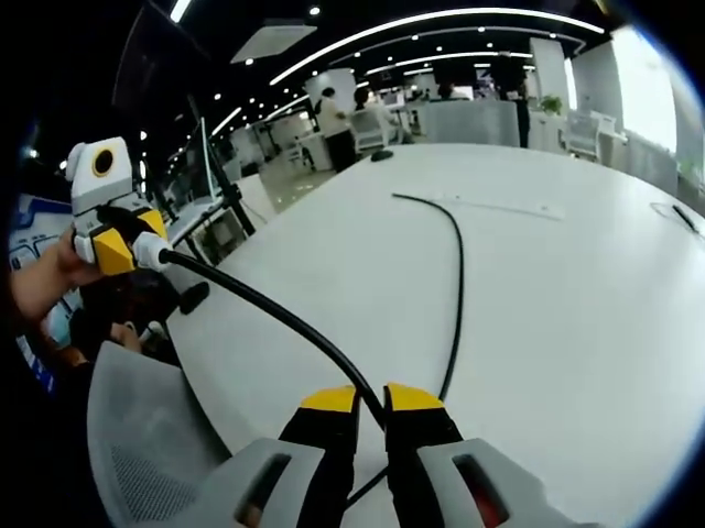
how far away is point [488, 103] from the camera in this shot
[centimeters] Point [488, 103] sits about 70.4 centimeters away.
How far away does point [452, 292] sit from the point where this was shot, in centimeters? Depth: 28.8 centimeters.
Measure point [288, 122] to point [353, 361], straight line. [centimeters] Looks like 613.3 centimeters.
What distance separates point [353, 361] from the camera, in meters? Somewhere near 0.252 meters.
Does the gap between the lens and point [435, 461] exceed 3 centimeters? yes
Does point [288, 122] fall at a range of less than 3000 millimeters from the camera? no
